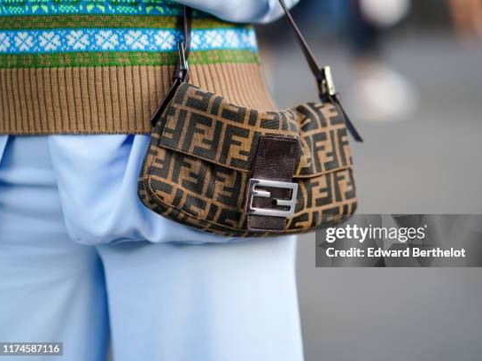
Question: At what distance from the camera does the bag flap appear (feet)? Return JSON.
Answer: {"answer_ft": 4}

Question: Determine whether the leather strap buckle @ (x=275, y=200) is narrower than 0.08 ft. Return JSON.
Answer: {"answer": false}

